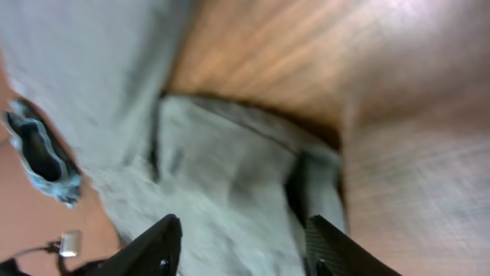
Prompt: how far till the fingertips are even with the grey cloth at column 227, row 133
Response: 3.0 inches.

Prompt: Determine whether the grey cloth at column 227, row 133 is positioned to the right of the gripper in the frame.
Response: No.

